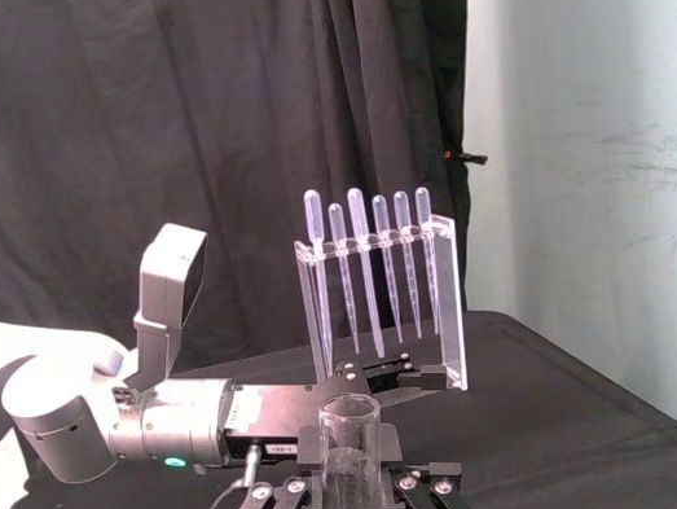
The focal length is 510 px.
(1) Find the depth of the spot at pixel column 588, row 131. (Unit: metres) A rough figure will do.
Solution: 0.90 m
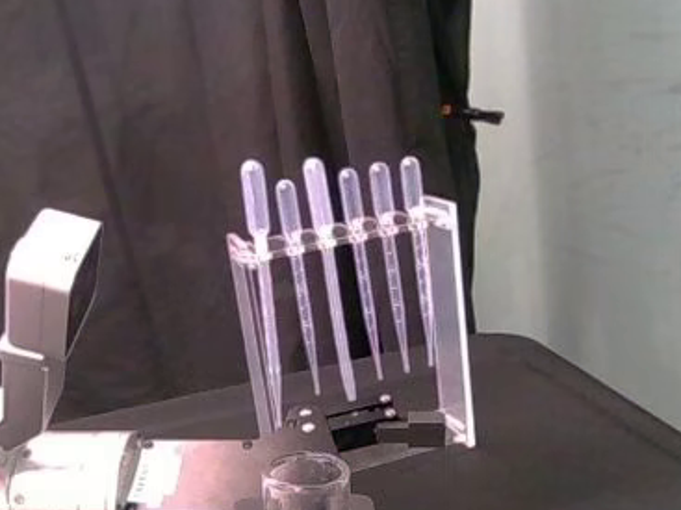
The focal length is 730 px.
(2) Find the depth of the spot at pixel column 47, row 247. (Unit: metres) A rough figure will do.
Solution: 0.25 m
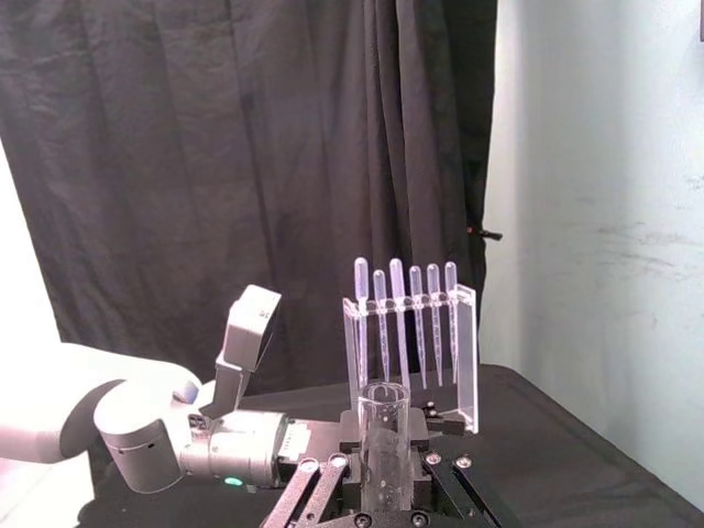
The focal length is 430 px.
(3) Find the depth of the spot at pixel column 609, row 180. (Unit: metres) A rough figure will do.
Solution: 0.83 m
